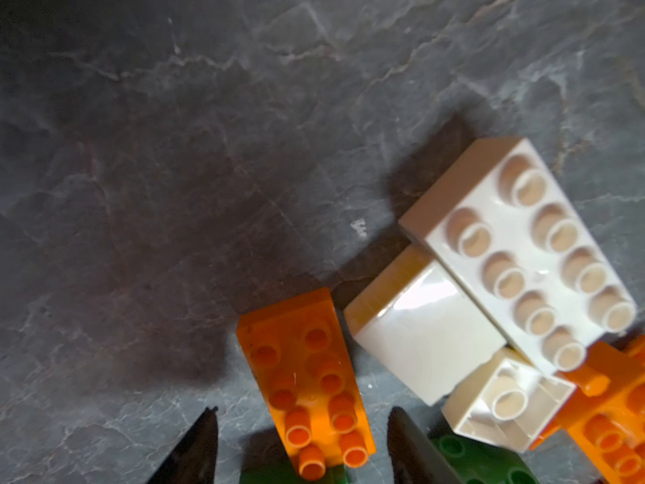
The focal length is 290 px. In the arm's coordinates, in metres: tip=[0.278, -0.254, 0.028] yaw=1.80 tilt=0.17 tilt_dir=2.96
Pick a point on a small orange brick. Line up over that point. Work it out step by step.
Small orange brick: at (307, 382)
Going straight down, the gripper lands at: (302, 412)
Offset right in the picture ≈ 0.001 m
Offset up in the picture ≈ 0.010 m
Picture right, in the arm's axes = (cos(yaw), sin(yaw)) = (cos(1.80), sin(1.80)) = (-0.227, 0.974)
Picture up, in the arm's axes = (-sin(yaw), cos(yaw)) = (-0.974, -0.227)
Move = offset right * picture right + offset up * picture up = 0.001 * (-0.227, 0.974) + 0.010 * (-0.974, -0.227) = (-0.010, -0.001) m
New position = tip + move = (0.278, -0.254) + (-0.010, -0.001) = (0.268, -0.255) m
Distance to move = sqrt((-0.010)^2 + (-0.001)^2) = 0.010 m
Lined up to begin with (within 0.02 m)? 0.010 < 0.02, so yes
